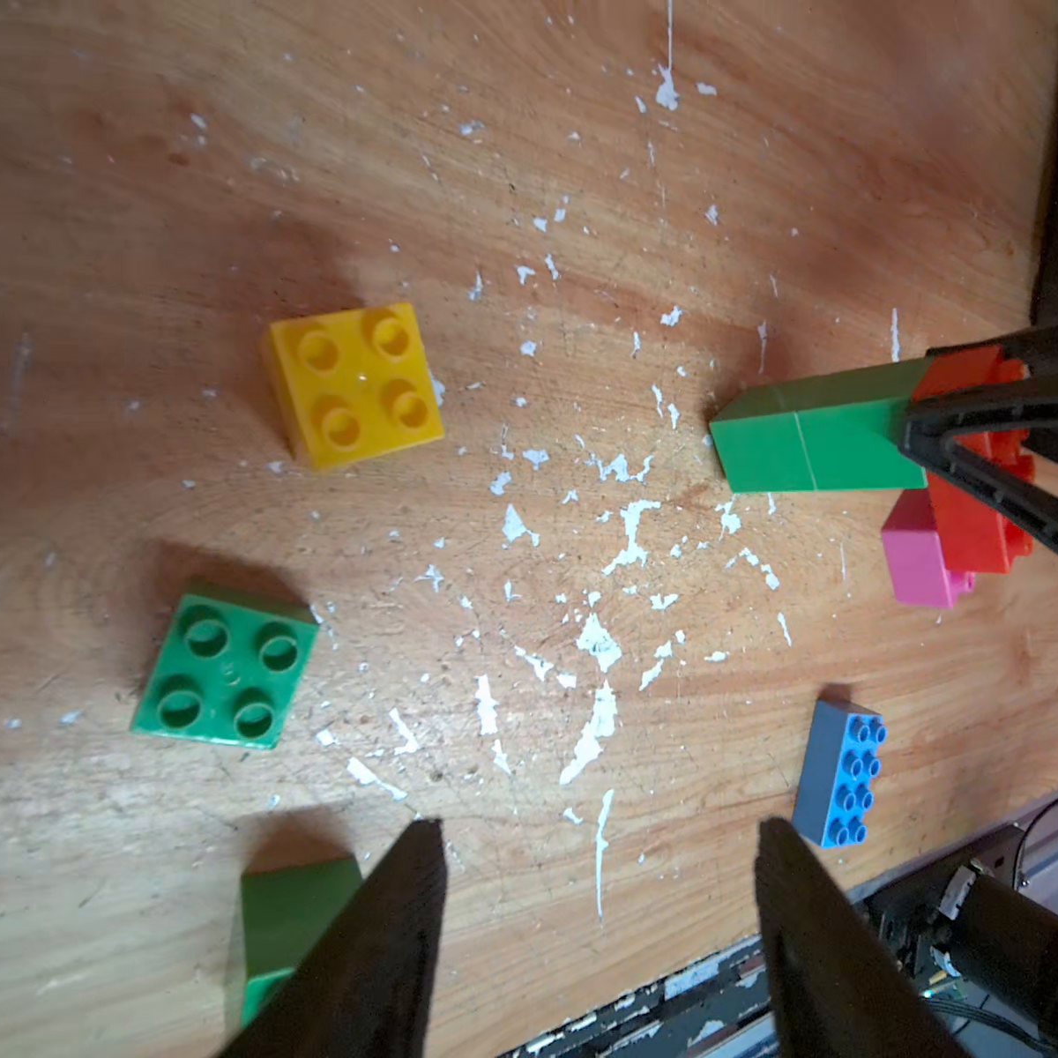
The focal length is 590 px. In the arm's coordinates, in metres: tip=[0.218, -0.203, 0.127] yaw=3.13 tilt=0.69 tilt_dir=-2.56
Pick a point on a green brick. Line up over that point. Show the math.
Green brick: at (236, 644)
Going straight down, the gripper lands at: (397, 653)
Error right in the picture ≈ -0.044 m
Error up in the picture ≈ 0.014 m
Picture right, in the arm's axes = (cos(yaw), sin(yaw)) = (cos(3.13), sin(3.13)) = (-1.000, 0.012)
Picture up, in the arm's axes = (-sin(yaw), cos(yaw)) = (-0.012, -1.000)
Move = error right × picture right + error up × picture up = -0.044 × (-1.000, 0.012) + 0.014 × (-0.012, -1.000) = (0.044, -0.015) m
New position = tip + move = (0.218, -0.203) + (0.044, -0.015) = (0.262, -0.218) m
Length of the move = √(0.044² + (-0.015)²) = 0.046 m
Lined up before moving (within 0.02 m)? 0.046 ≥ 0.02, so no
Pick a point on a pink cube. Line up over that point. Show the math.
Pink cube: at (924, 585)
Going straight down, the gripper lands at: (397, 653)
Error right in the picture ≈ 0.169 m
Error up in the picture ≈ 0.012 m
Picture right, in the arm's axes = (cos(yaw), sin(yaw)) = (cos(3.13), sin(3.13)) = (-1.000, 0.012)
Picture up, in the arm's axes = (-sin(yaw), cos(yaw)) = (-0.012, -1.000)
Move = error right × picture right + error up × picture up = 0.169 × (-1.000, 0.012) + 0.012 × (-0.012, -1.000) = (-0.169, -0.010) m
New position = tip + move = (0.218, -0.203) + (-0.169, -0.010) = (0.049, -0.213) m
Length of the move = √((-0.169)² + (-0.010)²) = 0.169 m
Lined up before moving (within 0.02 m)? 0.169 ≥ 0.02, so no
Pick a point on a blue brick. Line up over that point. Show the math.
Blue brick: at (847, 733)
Going straight down, the gripper lands at: (397, 653)
Error right in the picture ≈ 0.208 m
Error up in the picture ≈ -0.072 m
Picture right, in the arm's axes = (cos(yaw), sin(yaw)) = (cos(3.13), sin(3.13)) = (-1.000, 0.012)
Picture up, in the arm's axes = (-sin(yaw), cos(yaw)) = (-0.012, -1.000)
Move = error right × picture right + error up × picture up = 0.208 × (-1.000, 0.012) + (-0.072) × (-0.012, -1.000) = (-0.207, 0.074) m
New position = tip + move = (0.218, -0.203) + (-0.207, 0.074) = (0.011, -0.129) m
Length of the move = √((-0.207)² + 0.074²) = 0.220 m
Lined up before moving (within 0.02 m)? 0.220 ≥ 0.02, so no
